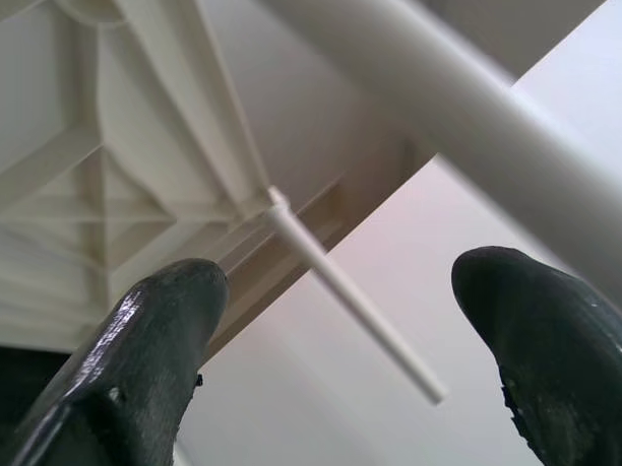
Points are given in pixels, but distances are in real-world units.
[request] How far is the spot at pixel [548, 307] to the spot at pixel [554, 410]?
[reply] Close to 0.6 inches.
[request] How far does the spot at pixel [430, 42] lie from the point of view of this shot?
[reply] Around 5.5 inches.
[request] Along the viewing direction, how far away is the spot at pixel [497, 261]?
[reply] It's 3.3 inches away.
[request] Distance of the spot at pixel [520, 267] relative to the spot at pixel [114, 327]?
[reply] Looks like 2.9 inches.
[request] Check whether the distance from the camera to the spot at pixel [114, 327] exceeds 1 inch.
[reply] Yes
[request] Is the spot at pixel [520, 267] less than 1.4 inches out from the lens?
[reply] No
